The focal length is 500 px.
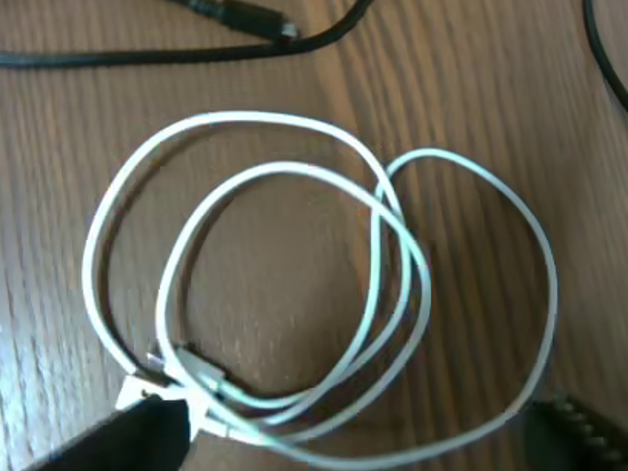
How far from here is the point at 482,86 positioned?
20.5 centimetres

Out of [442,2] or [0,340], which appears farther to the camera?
[442,2]

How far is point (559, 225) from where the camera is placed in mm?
202

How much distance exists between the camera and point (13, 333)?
0.518 ft

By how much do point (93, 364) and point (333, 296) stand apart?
0.080m

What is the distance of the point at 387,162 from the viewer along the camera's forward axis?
19.1 centimetres

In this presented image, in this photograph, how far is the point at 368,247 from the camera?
18.4 cm

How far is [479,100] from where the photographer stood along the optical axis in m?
0.204

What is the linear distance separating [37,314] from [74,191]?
40 millimetres

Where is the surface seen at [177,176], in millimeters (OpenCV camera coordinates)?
(-46, -20, 175)

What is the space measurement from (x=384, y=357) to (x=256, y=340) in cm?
4.6

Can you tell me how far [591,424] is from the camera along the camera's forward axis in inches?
2.96

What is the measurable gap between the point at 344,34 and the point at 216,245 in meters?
0.096

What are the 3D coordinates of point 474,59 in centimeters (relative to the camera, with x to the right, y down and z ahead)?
(6.8, -7.4, 20.7)

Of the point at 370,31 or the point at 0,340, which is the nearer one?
the point at 0,340

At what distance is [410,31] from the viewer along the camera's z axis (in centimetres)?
20.2

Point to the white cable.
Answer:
[328,279]

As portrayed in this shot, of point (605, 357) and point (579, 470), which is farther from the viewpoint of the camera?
point (605, 357)
